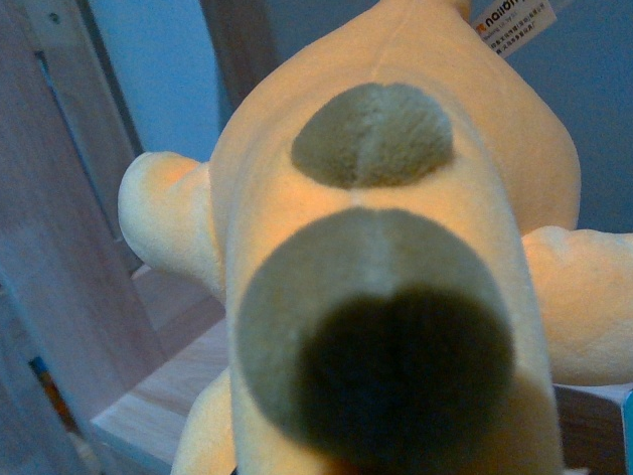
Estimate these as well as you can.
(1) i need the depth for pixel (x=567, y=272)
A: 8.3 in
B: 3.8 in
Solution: B
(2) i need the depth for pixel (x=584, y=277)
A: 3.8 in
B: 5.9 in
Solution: A
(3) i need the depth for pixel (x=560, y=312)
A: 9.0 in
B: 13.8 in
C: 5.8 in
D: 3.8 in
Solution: D
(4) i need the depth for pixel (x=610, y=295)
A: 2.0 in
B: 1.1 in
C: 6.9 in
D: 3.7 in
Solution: D
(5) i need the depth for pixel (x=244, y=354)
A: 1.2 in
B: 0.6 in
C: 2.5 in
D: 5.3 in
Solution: C
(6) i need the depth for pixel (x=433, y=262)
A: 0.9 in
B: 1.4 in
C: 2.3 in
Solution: C
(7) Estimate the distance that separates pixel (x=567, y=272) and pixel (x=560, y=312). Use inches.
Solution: 0.4 in.
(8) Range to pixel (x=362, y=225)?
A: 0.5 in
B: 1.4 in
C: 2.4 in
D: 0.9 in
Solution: C
